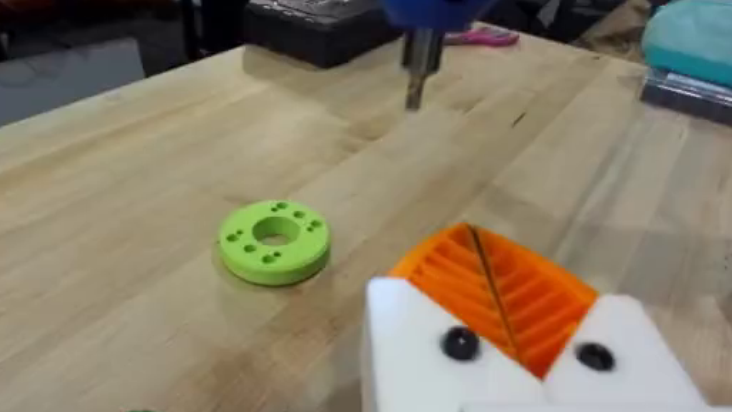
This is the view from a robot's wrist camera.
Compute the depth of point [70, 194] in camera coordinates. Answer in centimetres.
The depth is 46.3 cm.

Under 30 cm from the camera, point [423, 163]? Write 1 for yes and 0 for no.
0

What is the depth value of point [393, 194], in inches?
20.0 in.

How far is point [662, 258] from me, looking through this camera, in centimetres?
Around 46.5 cm.

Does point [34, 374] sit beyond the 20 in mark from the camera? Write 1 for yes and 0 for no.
0

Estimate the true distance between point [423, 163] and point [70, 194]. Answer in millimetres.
About 346 mm apart.

